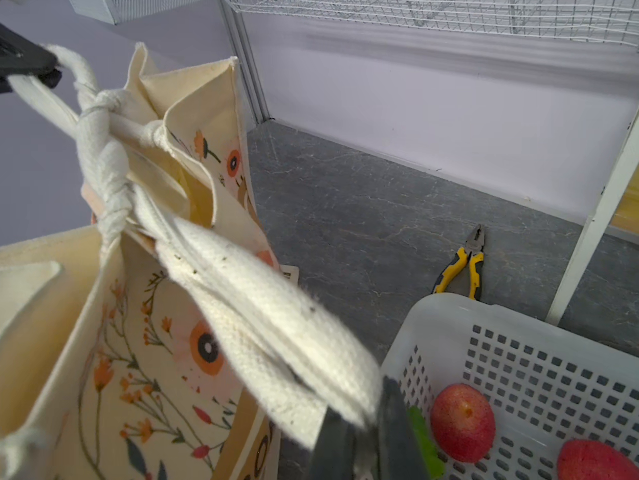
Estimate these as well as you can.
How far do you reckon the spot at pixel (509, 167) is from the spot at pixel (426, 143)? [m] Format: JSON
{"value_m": 0.153}
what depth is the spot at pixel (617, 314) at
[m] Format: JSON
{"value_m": 0.362}
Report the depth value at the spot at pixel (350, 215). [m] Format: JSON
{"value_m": 0.562}
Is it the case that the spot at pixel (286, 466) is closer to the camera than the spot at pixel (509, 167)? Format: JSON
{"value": true}
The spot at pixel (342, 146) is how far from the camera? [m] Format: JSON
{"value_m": 0.716}
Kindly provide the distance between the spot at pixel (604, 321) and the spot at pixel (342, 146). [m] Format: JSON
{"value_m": 0.525}
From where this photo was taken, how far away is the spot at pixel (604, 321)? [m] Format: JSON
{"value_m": 0.360}
